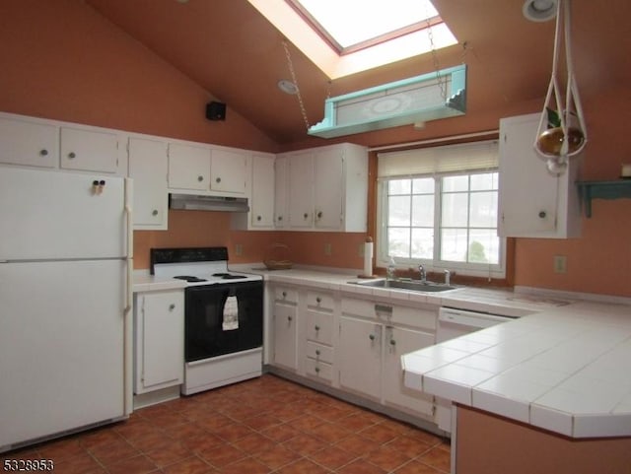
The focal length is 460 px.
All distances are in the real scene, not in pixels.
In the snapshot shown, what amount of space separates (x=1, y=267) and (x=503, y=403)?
8.67ft

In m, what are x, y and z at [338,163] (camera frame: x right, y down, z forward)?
(0.20, -0.64, 3.95)

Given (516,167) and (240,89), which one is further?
(240,89)

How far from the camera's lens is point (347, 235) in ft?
14.1

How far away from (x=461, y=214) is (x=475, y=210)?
0.12m

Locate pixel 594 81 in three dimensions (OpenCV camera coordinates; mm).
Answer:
(1639, -917, 2693)

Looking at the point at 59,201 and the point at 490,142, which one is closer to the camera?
the point at 59,201

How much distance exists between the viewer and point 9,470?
97.3 inches

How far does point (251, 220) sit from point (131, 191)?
4.73 feet

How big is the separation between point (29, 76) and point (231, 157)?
1.62m

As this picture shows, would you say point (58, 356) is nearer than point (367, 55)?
Yes

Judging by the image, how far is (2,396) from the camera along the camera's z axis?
2.57m

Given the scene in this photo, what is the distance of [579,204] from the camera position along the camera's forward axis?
276 cm

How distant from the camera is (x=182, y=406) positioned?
340cm

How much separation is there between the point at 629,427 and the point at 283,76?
3362 millimetres

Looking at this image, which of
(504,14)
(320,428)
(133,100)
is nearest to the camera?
(504,14)

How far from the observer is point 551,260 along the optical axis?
298 cm

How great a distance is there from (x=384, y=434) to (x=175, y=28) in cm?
333

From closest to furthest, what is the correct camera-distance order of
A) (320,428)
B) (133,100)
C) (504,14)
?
(504,14)
(320,428)
(133,100)

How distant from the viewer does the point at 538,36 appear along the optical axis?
2.54 m

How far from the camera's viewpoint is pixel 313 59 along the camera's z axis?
137 inches

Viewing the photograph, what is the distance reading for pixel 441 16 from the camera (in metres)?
2.61

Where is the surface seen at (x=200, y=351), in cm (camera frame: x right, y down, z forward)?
(-90, 90, 359)
